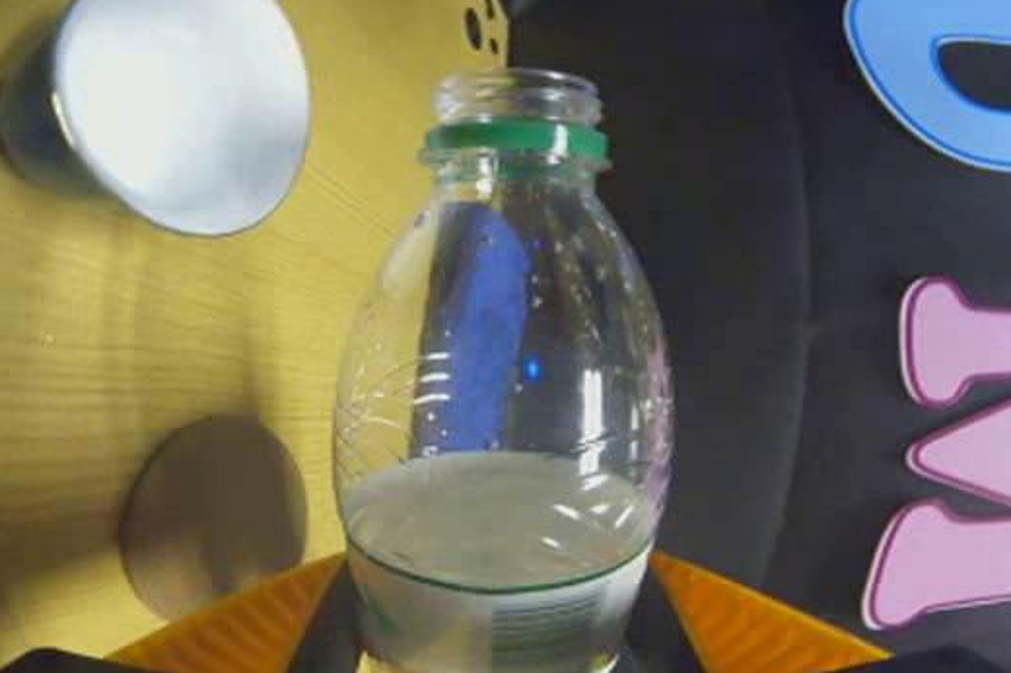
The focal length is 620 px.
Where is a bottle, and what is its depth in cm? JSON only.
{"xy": [502, 436], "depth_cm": 9.9}
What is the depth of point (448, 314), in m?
0.101
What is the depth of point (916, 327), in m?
0.477
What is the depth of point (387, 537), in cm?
10.3
